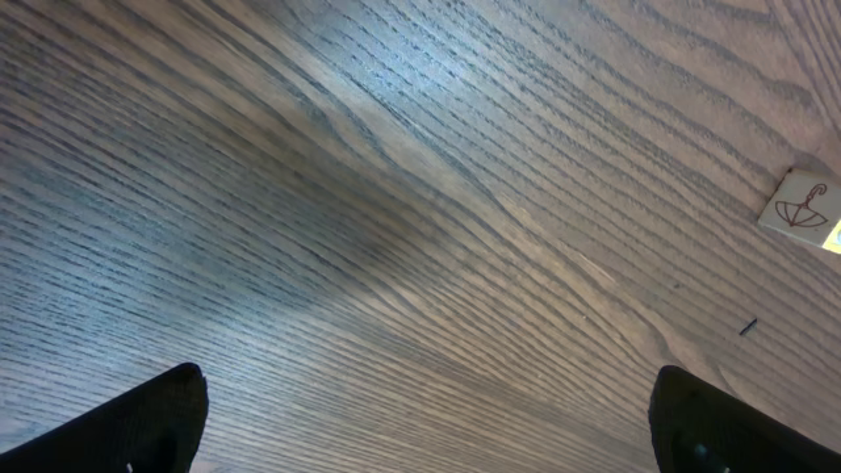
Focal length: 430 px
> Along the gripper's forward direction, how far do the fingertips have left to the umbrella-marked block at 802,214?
4.5 inches
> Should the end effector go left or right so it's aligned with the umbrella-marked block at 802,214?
Right
